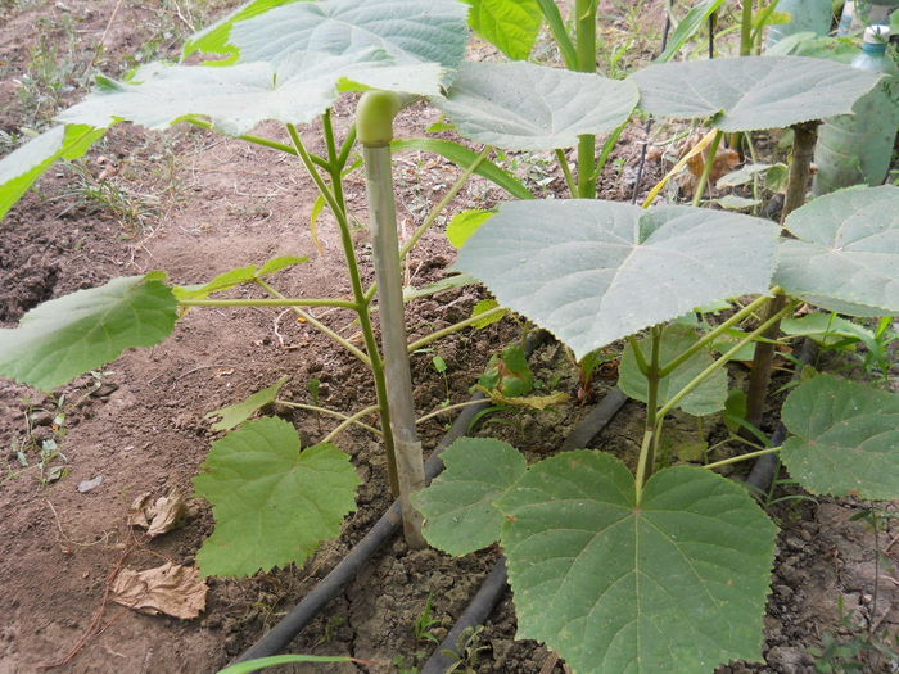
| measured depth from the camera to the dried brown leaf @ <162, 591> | 105.8 cm |
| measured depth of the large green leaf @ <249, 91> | 80.1 cm |
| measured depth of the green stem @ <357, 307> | 99.0 cm |
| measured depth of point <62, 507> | 114.4 cm |
